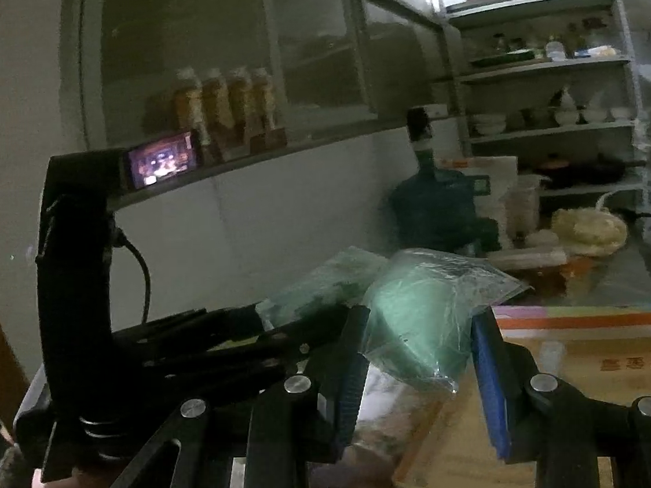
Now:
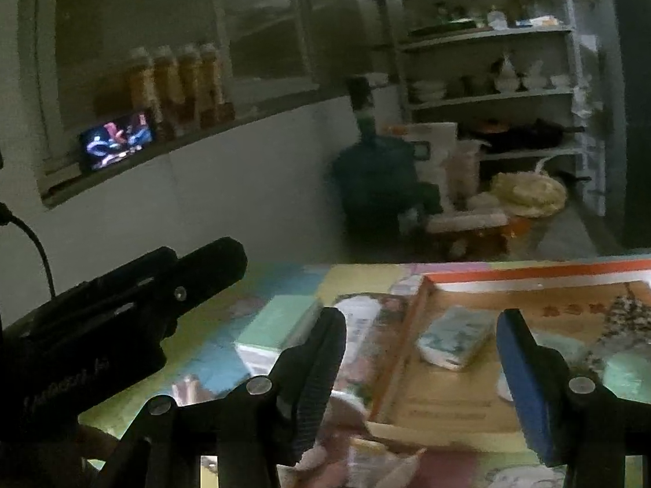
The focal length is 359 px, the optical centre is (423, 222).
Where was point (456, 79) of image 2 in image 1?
[516, 112]
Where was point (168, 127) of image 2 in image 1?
[216, 150]
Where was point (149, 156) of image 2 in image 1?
[194, 178]
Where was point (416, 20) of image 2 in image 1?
[475, 51]
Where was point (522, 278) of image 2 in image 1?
[582, 326]
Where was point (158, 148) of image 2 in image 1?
[204, 170]
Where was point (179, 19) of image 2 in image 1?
[231, 43]
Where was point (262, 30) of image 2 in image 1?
[318, 57]
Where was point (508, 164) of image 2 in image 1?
[569, 200]
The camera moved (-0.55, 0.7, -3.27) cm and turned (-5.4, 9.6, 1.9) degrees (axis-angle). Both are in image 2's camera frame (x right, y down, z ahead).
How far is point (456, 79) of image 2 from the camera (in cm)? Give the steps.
Same point in image 1: (516, 112)
Lens distortion: too large to triangulate
Depth by eye: about 203.1 cm
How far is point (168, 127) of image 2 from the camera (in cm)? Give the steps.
Same point in image 1: (216, 150)
Lens distortion: too large to triangulate
Depth by eye: about 49.3 cm
